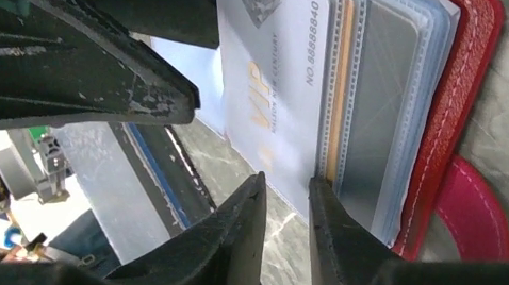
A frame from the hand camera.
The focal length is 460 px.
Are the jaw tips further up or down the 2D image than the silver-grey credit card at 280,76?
Down
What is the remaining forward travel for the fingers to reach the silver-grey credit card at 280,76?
Roughly 0.7 inches
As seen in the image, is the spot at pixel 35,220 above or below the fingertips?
Below
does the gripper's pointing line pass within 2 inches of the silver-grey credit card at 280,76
Yes
